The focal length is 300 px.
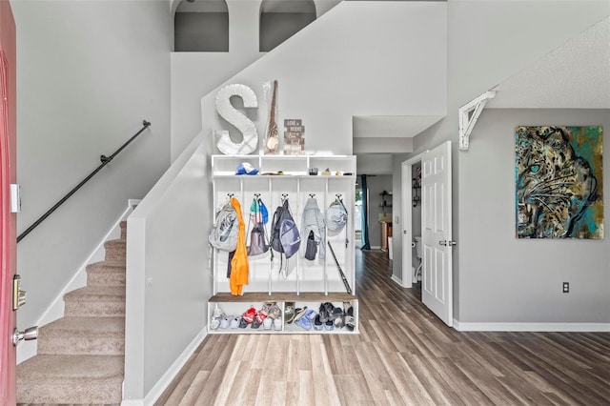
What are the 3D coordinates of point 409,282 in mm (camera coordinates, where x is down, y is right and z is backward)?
(1356, 1778, -5027)

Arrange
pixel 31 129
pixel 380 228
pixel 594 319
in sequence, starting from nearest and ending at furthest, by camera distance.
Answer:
pixel 31 129, pixel 594 319, pixel 380 228

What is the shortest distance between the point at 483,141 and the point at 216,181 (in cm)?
301

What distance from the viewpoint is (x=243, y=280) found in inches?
120

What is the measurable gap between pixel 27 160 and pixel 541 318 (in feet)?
16.4

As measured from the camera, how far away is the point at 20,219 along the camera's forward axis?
217 cm

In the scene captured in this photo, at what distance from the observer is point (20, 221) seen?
217 cm

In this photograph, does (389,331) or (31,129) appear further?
(389,331)

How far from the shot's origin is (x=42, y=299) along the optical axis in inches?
91.6

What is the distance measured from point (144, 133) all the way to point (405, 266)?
14.6 ft

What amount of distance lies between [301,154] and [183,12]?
3815 millimetres

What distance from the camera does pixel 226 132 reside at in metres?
3.43

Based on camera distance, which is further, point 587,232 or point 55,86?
point 587,232

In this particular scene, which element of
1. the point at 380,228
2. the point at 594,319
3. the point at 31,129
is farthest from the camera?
the point at 380,228

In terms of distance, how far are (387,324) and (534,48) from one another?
292 centimetres

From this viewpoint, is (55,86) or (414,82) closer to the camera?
(55,86)

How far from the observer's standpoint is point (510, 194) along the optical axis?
3.21 metres

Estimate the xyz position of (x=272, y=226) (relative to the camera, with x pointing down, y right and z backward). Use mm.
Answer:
(261, -367, -3295)

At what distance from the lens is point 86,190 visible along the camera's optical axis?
112 inches

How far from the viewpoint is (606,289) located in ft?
10.3

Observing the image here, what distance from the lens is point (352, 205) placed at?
3451 millimetres

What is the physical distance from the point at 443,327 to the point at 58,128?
4231 mm

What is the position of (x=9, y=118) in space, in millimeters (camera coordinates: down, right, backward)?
(-284, -997, -994)
